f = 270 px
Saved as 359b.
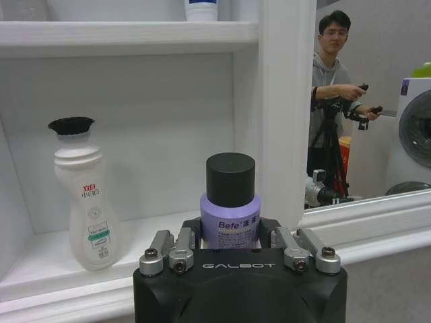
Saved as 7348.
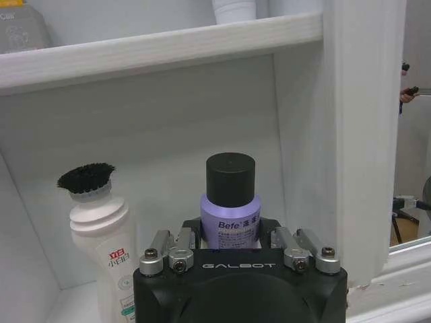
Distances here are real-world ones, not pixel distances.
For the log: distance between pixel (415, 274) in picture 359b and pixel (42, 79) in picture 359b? Around 0.701 meters
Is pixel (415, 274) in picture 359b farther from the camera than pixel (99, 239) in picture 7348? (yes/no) Yes
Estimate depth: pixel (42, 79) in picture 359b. Around 0.286 meters
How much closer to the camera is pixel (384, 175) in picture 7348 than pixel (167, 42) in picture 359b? 0.030 meters
